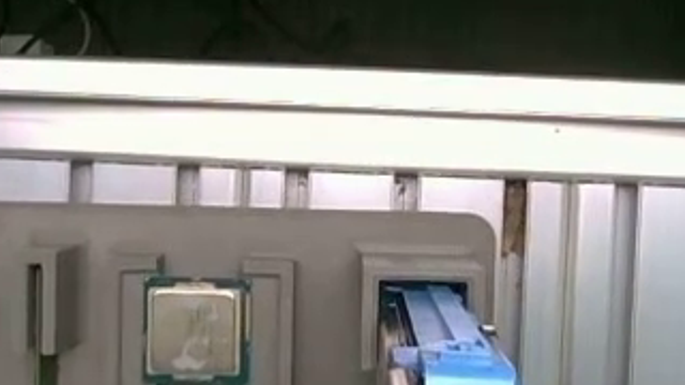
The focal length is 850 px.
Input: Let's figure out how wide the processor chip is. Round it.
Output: 3cm
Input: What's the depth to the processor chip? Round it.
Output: 29cm
